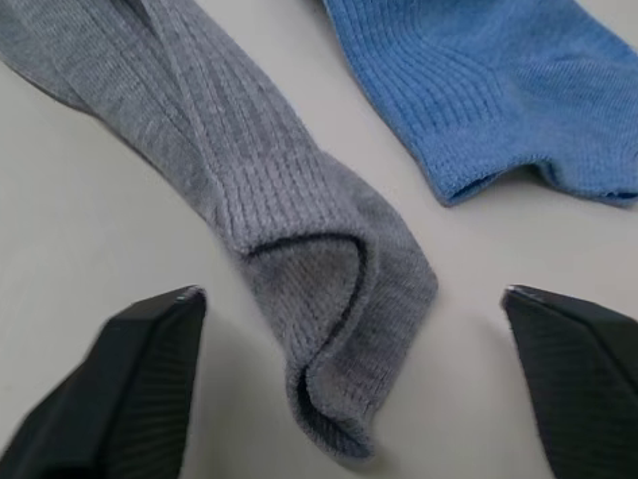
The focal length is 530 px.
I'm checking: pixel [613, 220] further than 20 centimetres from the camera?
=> Nope
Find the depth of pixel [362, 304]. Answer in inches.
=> 3.9 inches
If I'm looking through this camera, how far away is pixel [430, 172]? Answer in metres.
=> 0.139 metres
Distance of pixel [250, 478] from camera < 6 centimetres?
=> Nope
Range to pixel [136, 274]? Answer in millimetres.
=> 112 millimetres
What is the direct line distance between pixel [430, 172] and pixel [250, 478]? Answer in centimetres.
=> 8.6 centimetres
